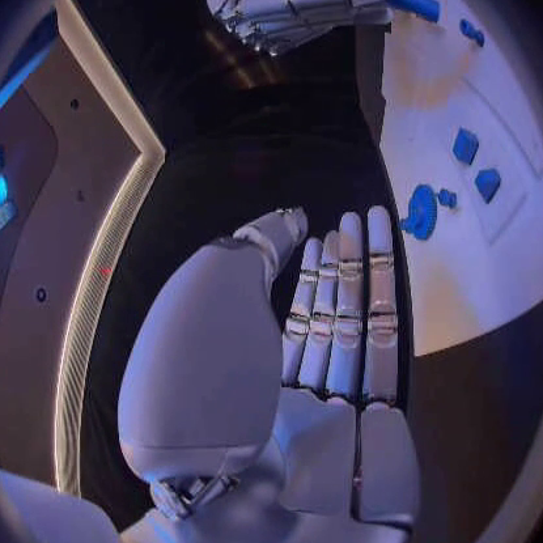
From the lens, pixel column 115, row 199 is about forty-two inches away.
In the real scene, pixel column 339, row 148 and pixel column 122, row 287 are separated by sixty-three inches, point to point.
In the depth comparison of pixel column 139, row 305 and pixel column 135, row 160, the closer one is pixel column 139, row 305.
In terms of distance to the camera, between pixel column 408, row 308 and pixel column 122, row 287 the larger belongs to pixel column 122, row 287.
